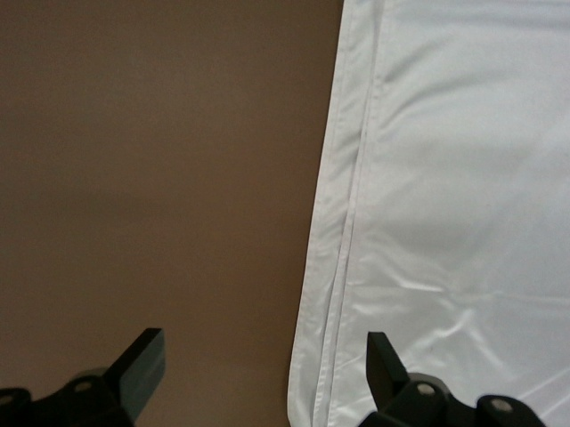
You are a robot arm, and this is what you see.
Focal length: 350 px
**From the camera, how far is point [532, 367]? Tell me briefly.**
It's 48.4 cm away.

**What distance is point [384, 326] from the camera at? Tell me briefly.**
It's 47.6 cm away.

**From this vantage point, how far off is point [435, 226]? Tell me briefly.**
Close to 43.5 cm.

**How far back from the lens is point [519, 280]? Tell me briefly.**
Close to 44.9 cm.

**Depth-wise, point [25, 186] or point [158, 15]: which comes first? Tell me briefly.**
Point [158, 15], I think.

**Let me know the depth of point [245, 75]. Tell me briefly.**
39.8 cm.

**What's the spatial distance between point [435, 226] and point [532, 367]? Tell me briefly.**
Around 26.2 cm, point to point.

